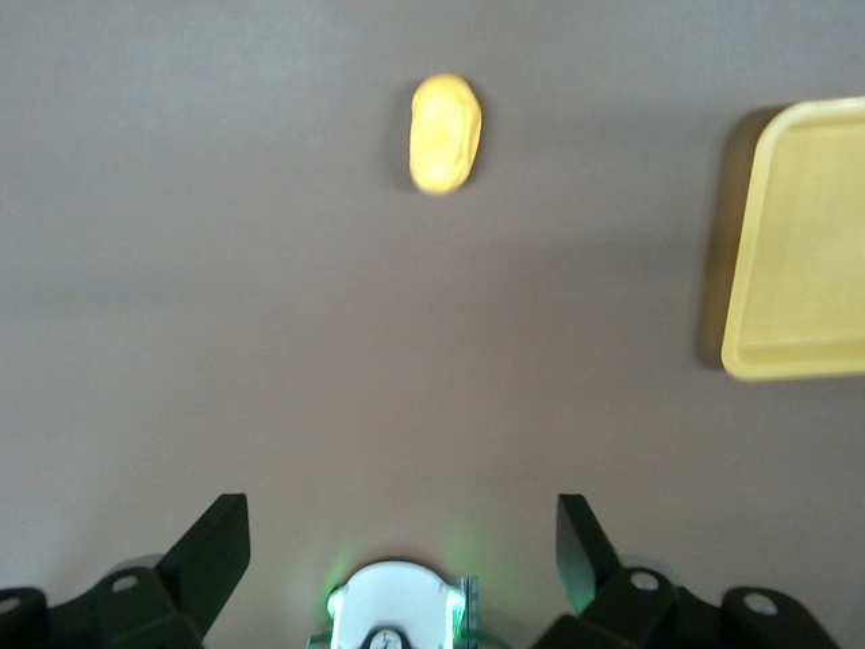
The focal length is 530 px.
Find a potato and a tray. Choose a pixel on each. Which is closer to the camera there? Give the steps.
Potato: at (445, 133), depth ≈ 41.5 cm
Tray: at (798, 244), depth ≈ 49.1 cm
Depths: 41.5 < 49.1
Closer: potato
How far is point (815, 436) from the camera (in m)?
0.58
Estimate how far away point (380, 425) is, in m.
0.60
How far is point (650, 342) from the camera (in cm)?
54.2
